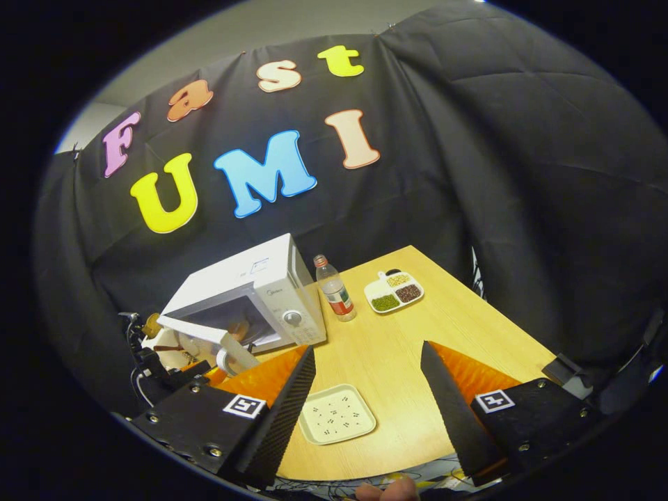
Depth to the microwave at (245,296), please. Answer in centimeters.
50.3

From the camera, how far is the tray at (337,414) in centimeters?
32.6

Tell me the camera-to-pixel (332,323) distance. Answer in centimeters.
59.5

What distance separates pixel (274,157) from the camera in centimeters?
76.1

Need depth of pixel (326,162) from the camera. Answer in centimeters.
79.6

